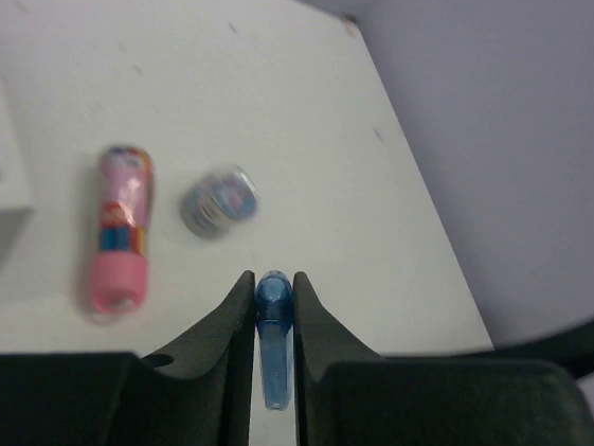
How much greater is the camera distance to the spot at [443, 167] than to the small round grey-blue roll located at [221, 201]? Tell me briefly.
42.6 centimetres, approximately.

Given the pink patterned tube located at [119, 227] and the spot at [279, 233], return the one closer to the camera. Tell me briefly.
The nearer one is the pink patterned tube located at [119, 227].

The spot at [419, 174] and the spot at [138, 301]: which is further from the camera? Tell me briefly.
the spot at [419, 174]

